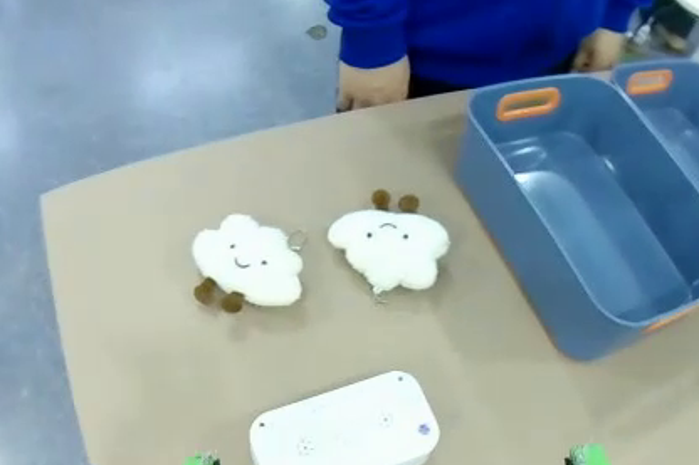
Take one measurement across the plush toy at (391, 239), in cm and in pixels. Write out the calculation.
Physical span ≈ 9.3 cm
Endpoints: (364, 209), (431, 284)
Apparent span = √((431 − 364)² + (284 − 209)²) = 101 px
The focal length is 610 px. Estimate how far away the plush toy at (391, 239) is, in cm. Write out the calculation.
Depth = focal length × physical span ÷ apparent span = 610 × 9.3 ÷ 101 = 56.2 cm
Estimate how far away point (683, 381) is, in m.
0.565
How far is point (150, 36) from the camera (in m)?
1.890
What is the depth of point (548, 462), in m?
0.503
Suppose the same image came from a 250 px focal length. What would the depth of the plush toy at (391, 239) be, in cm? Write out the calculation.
Depth = focal length × physical span ÷ apparent span = 250 × 9.3 ÷ 101 = 23.0 cm
